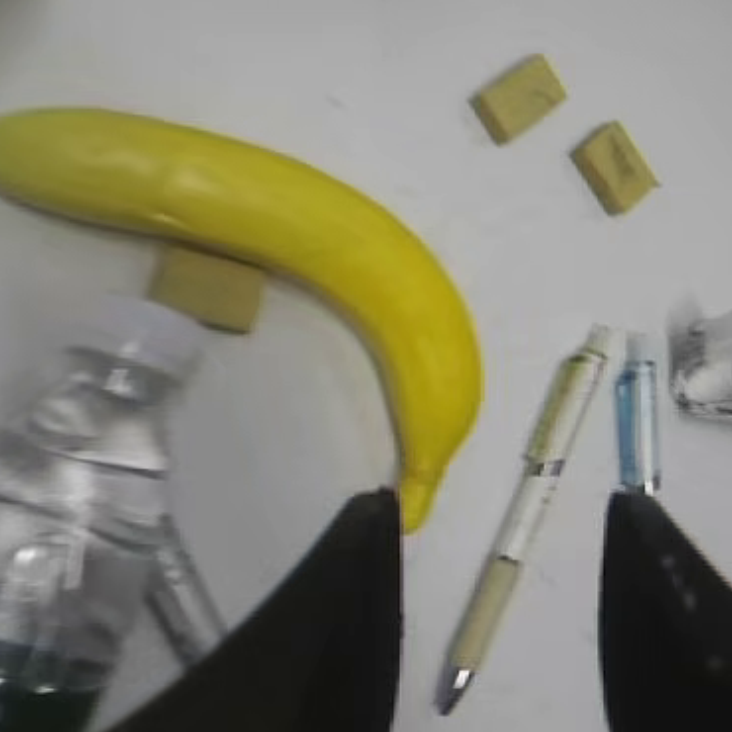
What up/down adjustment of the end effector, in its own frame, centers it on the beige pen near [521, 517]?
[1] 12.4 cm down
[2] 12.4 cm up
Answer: 1
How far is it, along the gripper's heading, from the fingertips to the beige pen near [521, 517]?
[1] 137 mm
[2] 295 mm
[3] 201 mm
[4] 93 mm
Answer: 3
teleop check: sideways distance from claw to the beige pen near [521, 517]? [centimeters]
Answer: 1.0 cm right
